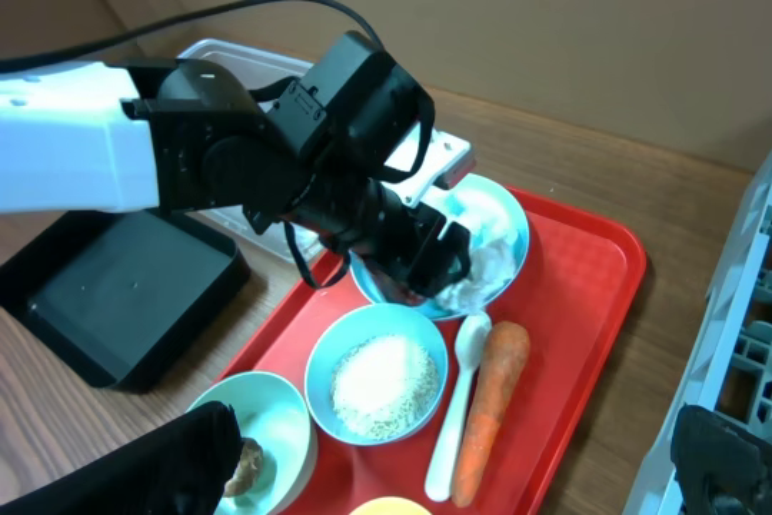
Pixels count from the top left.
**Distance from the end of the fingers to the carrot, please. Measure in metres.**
0.285 m

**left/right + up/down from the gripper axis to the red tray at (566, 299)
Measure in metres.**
right: 0.104 m and down: 0.145 m

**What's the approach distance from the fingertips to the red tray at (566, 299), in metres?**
0.306 m

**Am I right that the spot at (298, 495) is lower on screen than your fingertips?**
yes

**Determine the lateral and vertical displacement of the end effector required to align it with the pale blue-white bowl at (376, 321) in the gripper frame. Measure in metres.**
left: 0.069 m and down: 0.151 m

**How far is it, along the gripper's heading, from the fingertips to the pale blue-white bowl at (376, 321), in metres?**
0.278 m

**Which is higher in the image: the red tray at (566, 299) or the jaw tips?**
the red tray at (566, 299)

